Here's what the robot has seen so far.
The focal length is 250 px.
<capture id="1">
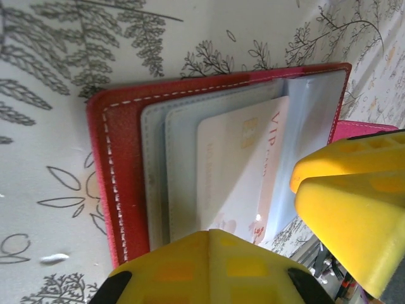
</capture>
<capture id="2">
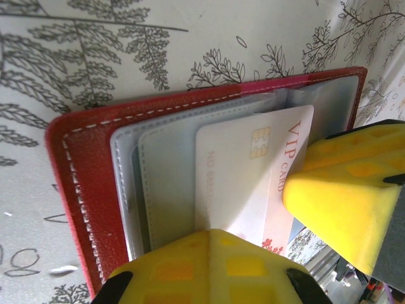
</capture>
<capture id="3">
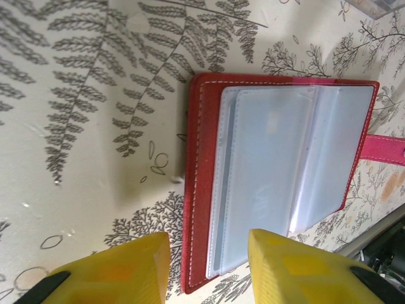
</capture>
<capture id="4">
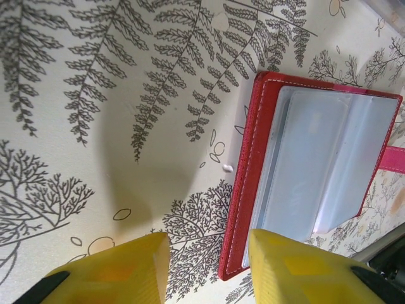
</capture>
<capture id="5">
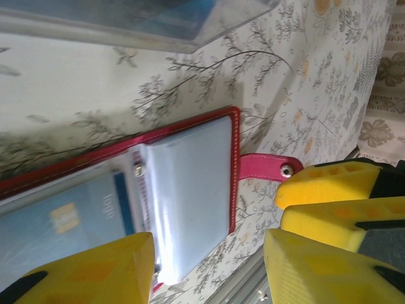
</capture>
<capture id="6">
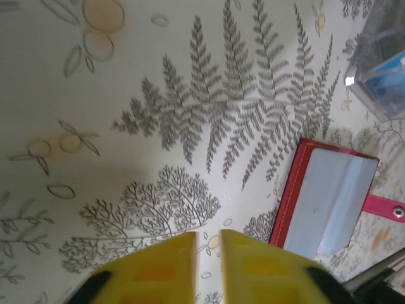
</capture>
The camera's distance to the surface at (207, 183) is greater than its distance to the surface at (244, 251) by 5 cm.
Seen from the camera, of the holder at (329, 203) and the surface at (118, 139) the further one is the holder at (329, 203).
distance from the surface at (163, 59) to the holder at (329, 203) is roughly 18 cm
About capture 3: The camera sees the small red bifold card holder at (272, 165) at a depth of 12 cm.
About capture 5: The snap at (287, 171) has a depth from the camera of 18 cm.
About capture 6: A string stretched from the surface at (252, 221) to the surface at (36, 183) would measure 12 cm.
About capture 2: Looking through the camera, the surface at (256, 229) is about 11 cm away.
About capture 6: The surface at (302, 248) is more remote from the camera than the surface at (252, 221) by 4 cm.
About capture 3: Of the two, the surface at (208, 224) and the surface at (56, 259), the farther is the surface at (208, 224).
